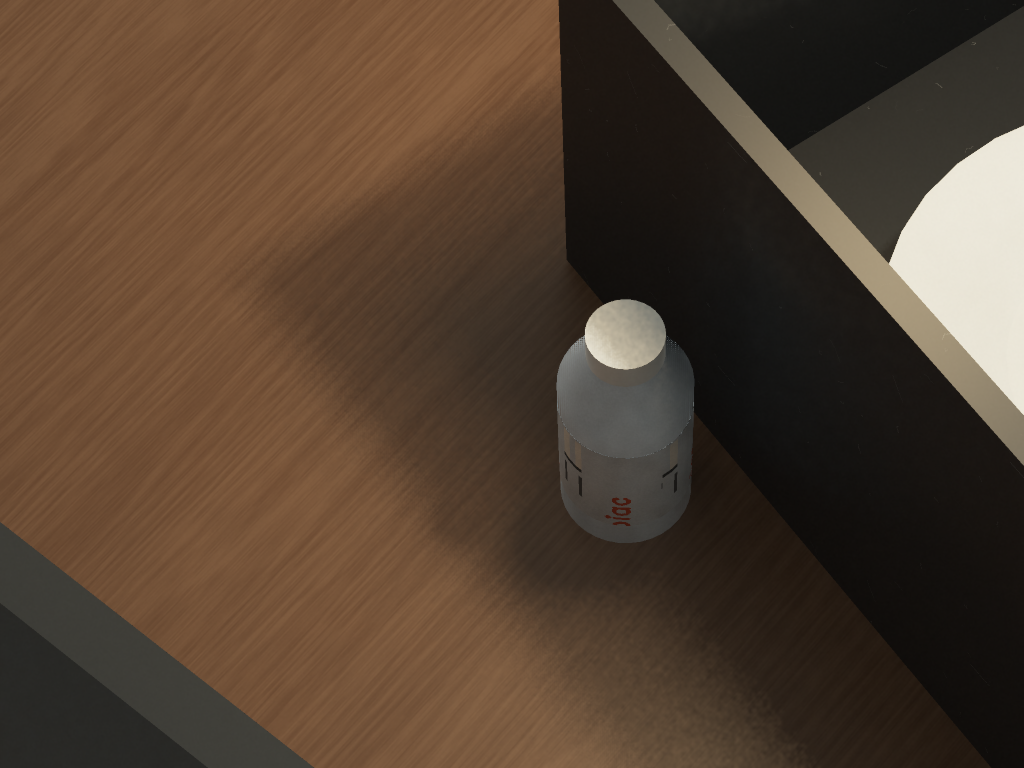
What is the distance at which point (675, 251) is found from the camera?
133.4 cm

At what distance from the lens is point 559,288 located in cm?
144.9

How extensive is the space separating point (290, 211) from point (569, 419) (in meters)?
0.204

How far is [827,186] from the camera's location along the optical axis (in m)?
1.465

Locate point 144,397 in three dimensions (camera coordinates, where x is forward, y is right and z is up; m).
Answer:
(1.429, -0.149, -0.005)

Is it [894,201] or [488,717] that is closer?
[488,717]

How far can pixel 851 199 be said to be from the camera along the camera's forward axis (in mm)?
1462

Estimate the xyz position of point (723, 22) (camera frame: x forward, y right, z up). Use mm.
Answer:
(1359, 82, 140)

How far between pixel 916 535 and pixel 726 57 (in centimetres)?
22.2

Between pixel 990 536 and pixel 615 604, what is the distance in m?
0.210

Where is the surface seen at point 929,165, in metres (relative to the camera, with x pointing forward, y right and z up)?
(1.469, 0.174, 0.091)

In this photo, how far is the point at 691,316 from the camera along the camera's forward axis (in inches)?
53.45

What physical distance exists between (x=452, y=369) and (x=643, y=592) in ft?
0.417

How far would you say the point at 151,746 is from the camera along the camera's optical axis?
42.15 inches

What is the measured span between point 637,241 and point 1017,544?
238 mm

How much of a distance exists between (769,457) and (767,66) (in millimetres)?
161

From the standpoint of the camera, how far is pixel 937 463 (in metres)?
1.217

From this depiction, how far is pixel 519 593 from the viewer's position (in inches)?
54.35

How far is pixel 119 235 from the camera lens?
4.818 feet
